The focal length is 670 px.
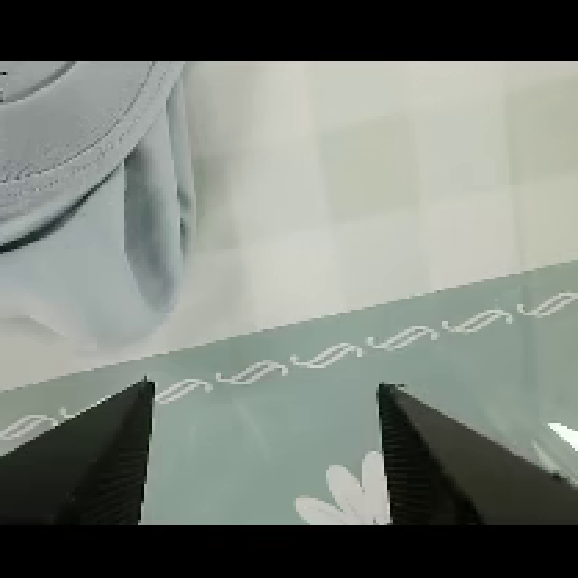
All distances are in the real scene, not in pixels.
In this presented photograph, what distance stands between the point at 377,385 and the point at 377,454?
0.036 metres

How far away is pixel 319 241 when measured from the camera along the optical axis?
0.286 meters

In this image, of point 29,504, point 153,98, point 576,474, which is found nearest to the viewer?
point 29,504

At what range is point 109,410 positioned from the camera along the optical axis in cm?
10.4

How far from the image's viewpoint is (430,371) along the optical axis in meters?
0.309

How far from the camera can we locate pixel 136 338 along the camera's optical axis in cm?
28.7

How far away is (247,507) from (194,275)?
0.117 m

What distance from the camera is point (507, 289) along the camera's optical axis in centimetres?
30.3

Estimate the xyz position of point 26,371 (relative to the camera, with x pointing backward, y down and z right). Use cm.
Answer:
(-28.4, 3.6, -11.3)

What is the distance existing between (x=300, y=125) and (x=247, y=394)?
120mm

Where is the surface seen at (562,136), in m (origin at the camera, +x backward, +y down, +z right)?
(-0.286, -0.065, 0.116)

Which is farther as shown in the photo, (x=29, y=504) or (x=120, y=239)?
(x=120, y=239)

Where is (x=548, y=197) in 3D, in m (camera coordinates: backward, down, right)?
(-0.293, -0.040, 0.113)

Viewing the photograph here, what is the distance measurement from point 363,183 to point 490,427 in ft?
0.444

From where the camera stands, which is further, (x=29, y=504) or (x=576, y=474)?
(x=576, y=474)

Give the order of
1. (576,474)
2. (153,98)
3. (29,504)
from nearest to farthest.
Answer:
(29,504)
(153,98)
(576,474)

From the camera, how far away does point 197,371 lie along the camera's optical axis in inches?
11.59

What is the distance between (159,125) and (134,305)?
76mm

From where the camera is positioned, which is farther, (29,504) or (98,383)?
(98,383)

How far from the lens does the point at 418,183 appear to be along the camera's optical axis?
28.4 centimetres

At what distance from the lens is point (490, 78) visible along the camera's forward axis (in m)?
0.275

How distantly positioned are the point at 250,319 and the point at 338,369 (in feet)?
0.155

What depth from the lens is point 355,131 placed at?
27.4 centimetres
